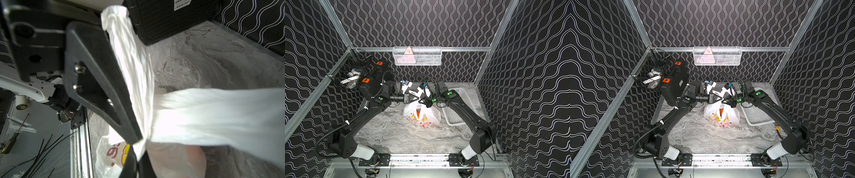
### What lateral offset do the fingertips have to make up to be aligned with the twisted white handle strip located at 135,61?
Left by 0.3 cm.

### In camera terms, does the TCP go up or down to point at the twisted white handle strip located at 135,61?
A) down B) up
B

